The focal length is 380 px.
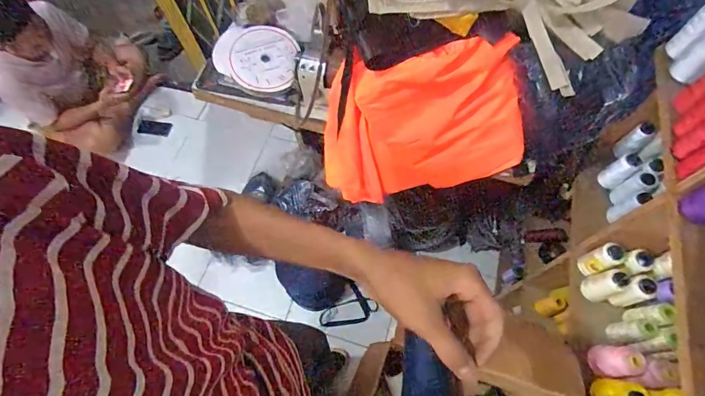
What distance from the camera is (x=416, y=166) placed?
39.56 inches

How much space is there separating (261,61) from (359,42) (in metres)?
0.314

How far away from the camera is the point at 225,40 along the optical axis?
1.007 m

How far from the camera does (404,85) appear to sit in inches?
32.19

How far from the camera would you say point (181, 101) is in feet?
5.846

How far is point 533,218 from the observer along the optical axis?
1265 mm

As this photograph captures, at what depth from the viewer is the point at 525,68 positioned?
2.637 feet

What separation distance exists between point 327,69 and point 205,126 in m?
1.110

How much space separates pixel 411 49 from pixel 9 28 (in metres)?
1.462

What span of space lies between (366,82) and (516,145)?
15.08 inches

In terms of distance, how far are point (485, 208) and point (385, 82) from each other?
2.317 feet

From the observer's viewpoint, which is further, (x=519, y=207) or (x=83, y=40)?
(x=83, y=40)

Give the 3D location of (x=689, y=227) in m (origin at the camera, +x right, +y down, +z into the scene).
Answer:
(0.527, 0.046, 0.588)

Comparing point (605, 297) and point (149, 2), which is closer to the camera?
point (605, 297)

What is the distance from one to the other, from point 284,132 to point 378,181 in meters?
0.819

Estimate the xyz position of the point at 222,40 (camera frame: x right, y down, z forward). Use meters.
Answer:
(-0.349, -0.422, 1.010)

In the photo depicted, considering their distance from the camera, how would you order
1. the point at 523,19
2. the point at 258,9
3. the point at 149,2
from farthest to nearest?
the point at 149,2 > the point at 258,9 > the point at 523,19

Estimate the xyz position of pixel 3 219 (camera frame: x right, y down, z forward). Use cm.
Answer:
(-19.5, 1.2, 20.9)

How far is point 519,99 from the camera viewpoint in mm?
850

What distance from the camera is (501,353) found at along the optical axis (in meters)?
0.718

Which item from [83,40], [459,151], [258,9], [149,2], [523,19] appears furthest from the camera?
[149,2]

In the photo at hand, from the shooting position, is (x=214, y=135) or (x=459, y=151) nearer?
(x=459, y=151)

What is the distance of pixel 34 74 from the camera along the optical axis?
1399mm
